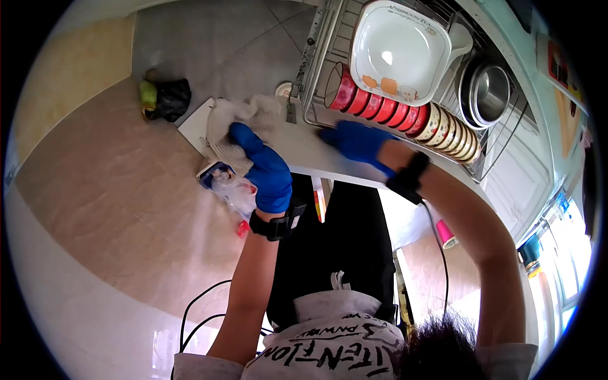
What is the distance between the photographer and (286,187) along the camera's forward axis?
24.7cm

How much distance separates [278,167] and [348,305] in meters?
0.268

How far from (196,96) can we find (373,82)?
86.4 centimetres

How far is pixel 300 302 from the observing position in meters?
0.317

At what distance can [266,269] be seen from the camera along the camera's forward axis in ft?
0.904

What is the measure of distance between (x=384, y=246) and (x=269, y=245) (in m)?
0.288

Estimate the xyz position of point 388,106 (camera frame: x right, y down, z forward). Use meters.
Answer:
(0.196, -0.192, 0.377)

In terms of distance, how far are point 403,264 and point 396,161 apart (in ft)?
7.078

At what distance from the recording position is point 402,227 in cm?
183.9

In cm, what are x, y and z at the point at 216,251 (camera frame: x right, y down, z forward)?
(-41.2, 28.8, 85.9)

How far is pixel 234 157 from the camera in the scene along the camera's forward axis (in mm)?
180

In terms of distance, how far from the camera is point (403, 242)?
1.949 m

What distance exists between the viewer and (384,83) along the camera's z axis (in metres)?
0.299

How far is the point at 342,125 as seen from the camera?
313 millimetres

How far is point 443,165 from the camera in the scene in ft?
1.571

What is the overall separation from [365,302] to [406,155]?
0.893 ft

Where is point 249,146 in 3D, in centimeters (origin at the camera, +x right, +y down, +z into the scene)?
(-5.2, -4.6, 18.8)
